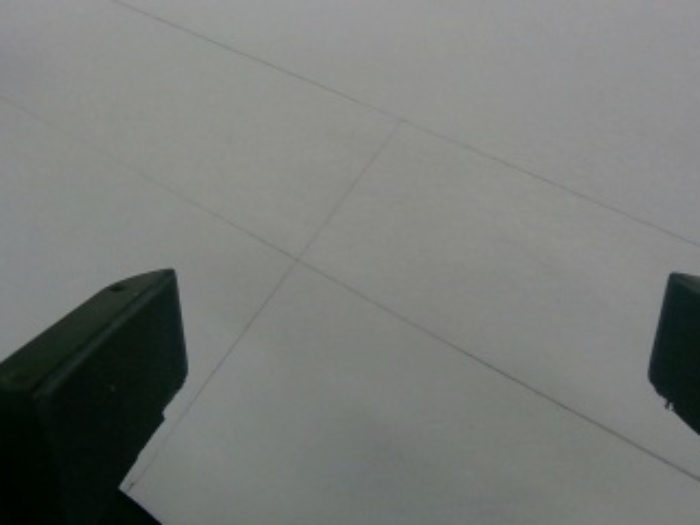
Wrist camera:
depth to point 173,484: 0.176 m.
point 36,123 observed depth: 0.262 m.
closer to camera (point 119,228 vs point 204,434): Point 204,434.
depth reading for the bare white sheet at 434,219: 0.215 m.
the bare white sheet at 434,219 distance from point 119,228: 0.147 m.
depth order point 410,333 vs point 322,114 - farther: Point 322,114.
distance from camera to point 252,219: 0.223 m.
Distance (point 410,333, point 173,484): 0.105 m.
